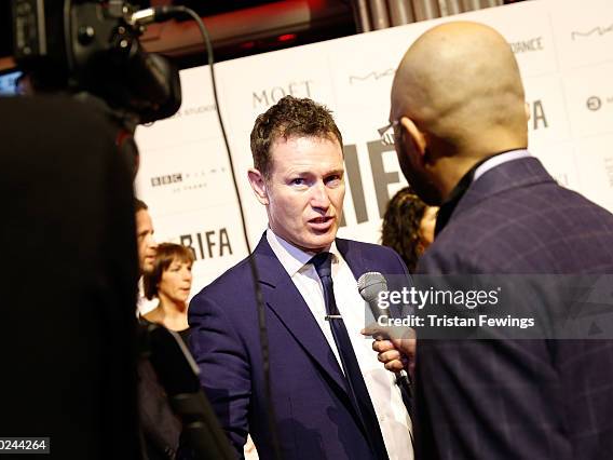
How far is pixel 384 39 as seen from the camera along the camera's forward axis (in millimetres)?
4247

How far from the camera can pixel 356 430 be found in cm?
204

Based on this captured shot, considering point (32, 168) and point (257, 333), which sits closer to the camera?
point (32, 168)

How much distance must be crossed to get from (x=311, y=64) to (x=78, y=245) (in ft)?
11.5

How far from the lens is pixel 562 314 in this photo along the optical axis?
134 cm

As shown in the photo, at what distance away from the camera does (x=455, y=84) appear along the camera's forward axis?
1446 millimetres

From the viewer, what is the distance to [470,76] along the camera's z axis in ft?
4.75

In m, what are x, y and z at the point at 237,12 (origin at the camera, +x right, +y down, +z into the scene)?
(-0.51, -1.63, 5.84)

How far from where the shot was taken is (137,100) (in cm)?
130

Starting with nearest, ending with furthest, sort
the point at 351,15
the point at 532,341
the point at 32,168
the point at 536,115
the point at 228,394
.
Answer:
the point at 32,168, the point at 532,341, the point at 228,394, the point at 536,115, the point at 351,15

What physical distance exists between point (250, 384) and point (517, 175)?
0.98 m

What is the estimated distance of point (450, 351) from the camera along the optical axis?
4.30ft

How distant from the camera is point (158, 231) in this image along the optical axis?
4280mm

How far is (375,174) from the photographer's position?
13.7 feet

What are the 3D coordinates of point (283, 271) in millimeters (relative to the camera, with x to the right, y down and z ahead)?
(-68, 121, 2277)

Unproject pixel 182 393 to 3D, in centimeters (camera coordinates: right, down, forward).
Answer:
(-21, 28, 135)

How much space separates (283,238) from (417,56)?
980 millimetres

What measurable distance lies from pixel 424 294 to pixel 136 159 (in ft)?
1.85

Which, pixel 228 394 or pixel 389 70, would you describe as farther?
pixel 389 70

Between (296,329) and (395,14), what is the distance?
125 inches

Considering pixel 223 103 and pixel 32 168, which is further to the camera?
pixel 223 103

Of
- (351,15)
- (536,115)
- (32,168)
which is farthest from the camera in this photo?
(351,15)

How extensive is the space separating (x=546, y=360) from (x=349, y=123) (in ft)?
9.85
